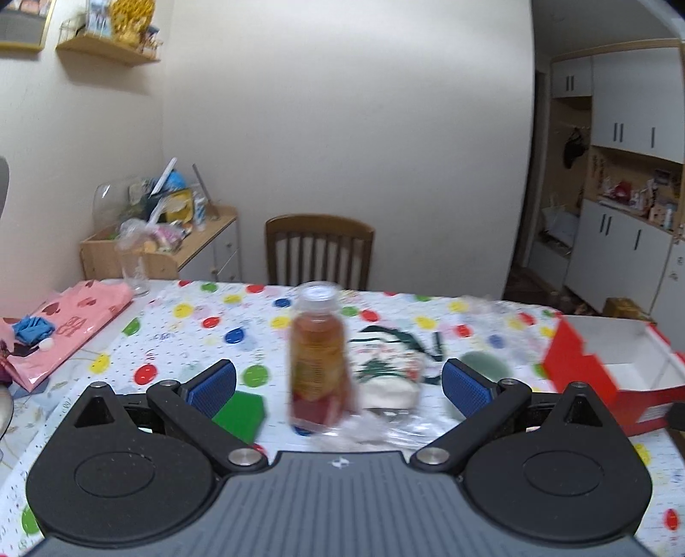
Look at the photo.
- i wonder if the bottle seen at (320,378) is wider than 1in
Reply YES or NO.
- YES
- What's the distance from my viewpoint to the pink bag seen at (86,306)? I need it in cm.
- Close to 55.8cm.
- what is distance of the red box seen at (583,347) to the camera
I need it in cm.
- Roughly 38.2cm from the viewpoint.
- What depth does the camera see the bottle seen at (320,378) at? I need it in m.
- Maybe 0.334m.
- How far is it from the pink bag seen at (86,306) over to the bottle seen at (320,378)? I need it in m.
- It's about 0.595m.
